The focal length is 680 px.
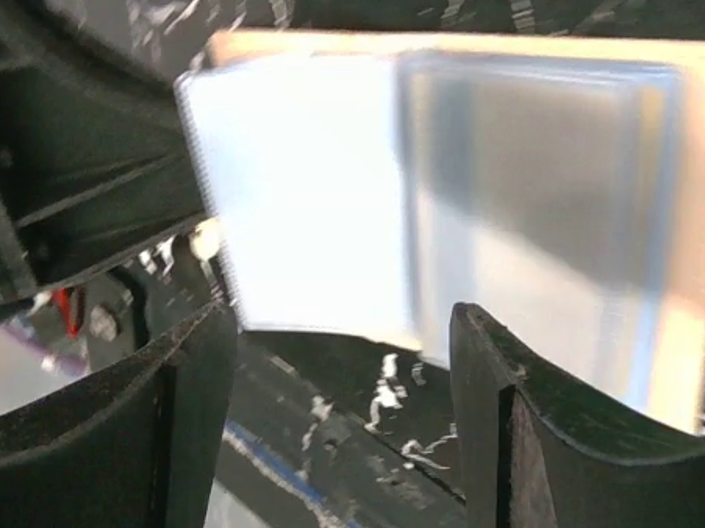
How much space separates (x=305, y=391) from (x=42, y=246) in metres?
0.141

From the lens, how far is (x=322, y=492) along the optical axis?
1.054ft

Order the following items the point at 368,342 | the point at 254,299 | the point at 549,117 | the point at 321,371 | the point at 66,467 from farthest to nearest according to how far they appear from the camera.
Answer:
1. the point at 321,371
2. the point at 368,342
3. the point at 254,299
4. the point at 549,117
5. the point at 66,467

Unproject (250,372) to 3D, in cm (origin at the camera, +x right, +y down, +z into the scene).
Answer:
(-4.7, 5.0, 31.8)

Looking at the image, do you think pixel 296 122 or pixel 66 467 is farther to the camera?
pixel 296 122

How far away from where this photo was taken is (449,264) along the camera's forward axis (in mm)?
195

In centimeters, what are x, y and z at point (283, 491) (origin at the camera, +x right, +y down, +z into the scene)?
(-3.4, 11.3, 34.3)

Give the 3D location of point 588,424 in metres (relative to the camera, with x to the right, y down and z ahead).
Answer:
(0.028, 0.019, 0.079)

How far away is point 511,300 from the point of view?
18.6cm

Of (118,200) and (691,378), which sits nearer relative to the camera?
(691,378)

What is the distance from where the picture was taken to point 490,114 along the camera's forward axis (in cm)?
16.3

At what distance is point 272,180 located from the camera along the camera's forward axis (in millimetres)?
200

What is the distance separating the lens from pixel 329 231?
0.208 metres

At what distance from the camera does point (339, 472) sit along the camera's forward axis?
0.305 metres

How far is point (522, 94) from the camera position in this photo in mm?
155

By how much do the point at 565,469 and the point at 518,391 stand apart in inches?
1.06

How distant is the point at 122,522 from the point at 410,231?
0.131m

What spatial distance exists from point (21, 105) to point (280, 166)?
0.225 feet

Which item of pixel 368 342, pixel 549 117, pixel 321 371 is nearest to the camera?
pixel 549 117

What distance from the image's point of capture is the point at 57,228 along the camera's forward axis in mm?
187

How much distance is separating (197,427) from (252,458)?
9.56 inches

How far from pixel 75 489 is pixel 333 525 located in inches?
10.81
